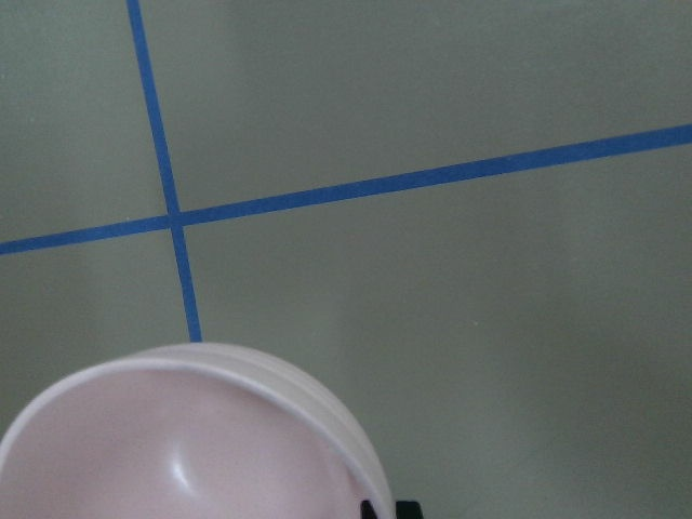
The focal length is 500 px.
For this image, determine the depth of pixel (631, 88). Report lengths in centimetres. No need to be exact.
Looks like 27 cm.

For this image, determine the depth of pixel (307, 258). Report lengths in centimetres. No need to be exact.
Looks like 33 cm.

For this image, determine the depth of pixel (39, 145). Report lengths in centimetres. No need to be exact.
Looks like 38 cm.

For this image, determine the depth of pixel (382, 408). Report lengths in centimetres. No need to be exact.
Looks like 33 cm.

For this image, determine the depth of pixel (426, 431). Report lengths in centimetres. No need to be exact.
Looks like 32 cm.

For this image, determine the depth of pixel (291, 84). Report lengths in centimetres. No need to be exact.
Looks like 32 cm.

